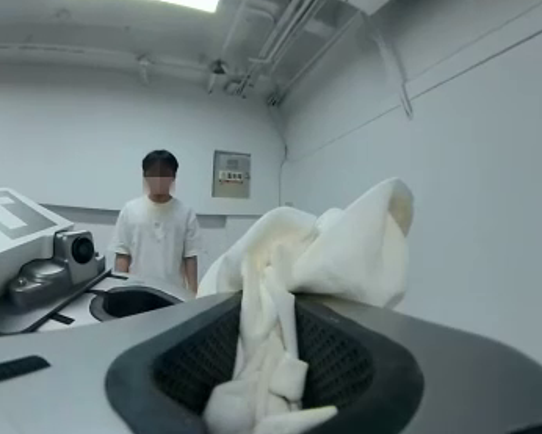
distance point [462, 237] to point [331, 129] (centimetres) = 146.1
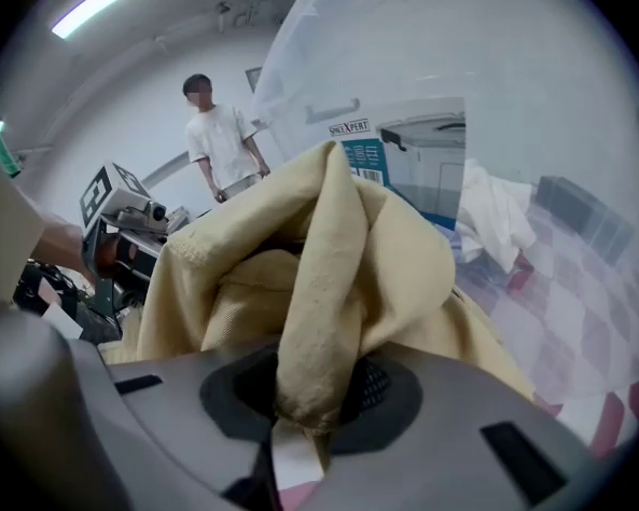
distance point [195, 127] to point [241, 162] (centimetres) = 46.7
